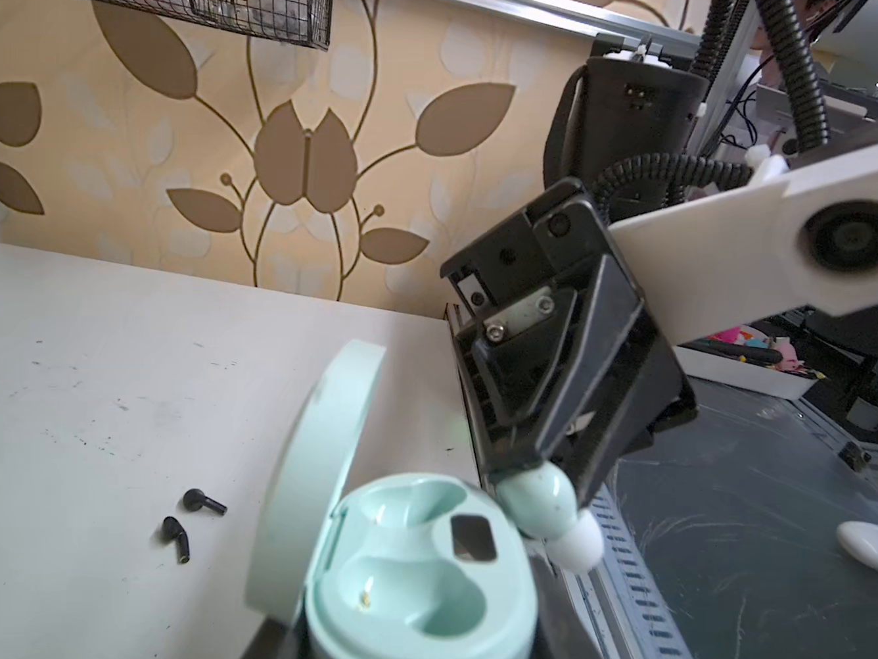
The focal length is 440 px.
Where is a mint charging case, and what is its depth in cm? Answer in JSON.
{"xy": [408, 656], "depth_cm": 6.2}
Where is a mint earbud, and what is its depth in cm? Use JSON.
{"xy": [541, 502], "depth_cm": 9.8}
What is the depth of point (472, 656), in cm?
6.2
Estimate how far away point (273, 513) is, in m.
0.068
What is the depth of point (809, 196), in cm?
11.7
